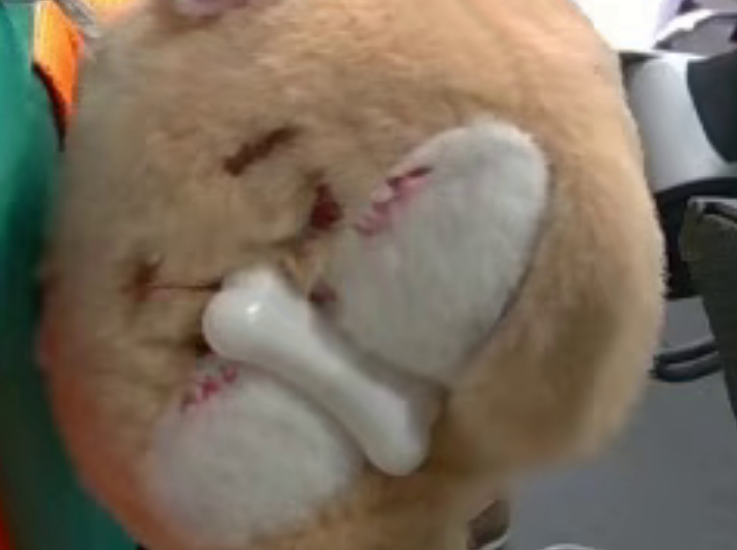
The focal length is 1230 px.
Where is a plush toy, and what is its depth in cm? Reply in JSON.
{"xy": [352, 284], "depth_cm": 14.0}
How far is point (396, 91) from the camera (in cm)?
14.1
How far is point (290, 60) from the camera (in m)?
0.146
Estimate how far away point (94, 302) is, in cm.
15.2
